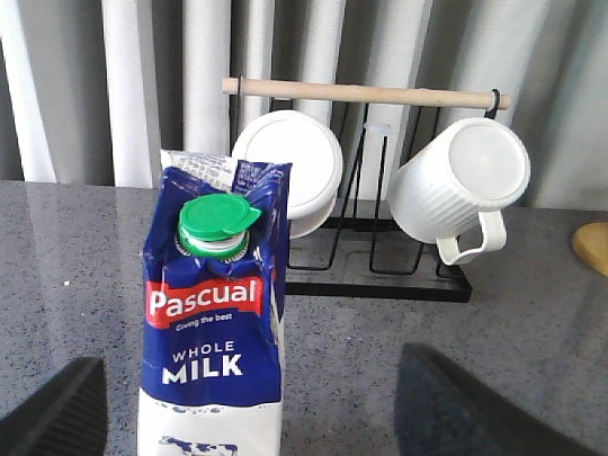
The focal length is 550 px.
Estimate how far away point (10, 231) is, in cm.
56.9
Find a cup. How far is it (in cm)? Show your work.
Position in the image: (472, 171)
Endpoints: (414, 238), (522, 146)
Size in pixels = sqrt((522 - 414)^2 + (238 - 146)^2) = 142 px
Physical size: about 11.5 cm
Distance from the camera = focal length * physical size / size in pixels = 550 * 11.5 / 142 = 44.5 cm
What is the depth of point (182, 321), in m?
0.232
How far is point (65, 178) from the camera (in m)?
0.660
